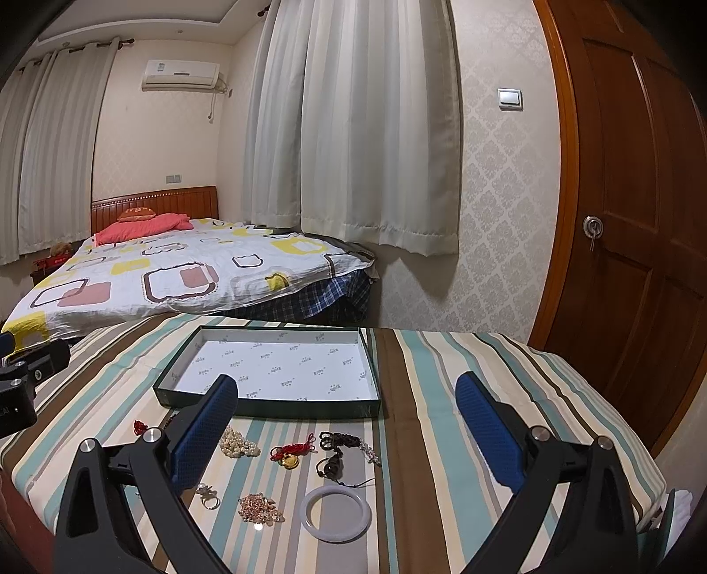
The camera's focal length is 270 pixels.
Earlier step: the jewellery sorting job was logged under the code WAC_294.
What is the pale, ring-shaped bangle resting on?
The bangle is resting on a striped cloth.
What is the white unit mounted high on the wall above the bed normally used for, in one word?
Cooling
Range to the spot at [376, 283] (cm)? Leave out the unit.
120.7
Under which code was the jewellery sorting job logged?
The jewellery sorting job was logged under the code WAC_294.
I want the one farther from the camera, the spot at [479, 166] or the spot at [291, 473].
spot at [479, 166]
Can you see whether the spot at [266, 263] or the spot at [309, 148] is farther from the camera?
spot at [309, 148]
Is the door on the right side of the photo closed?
Yes, it is closed.
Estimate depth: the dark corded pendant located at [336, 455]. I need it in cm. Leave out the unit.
27.8
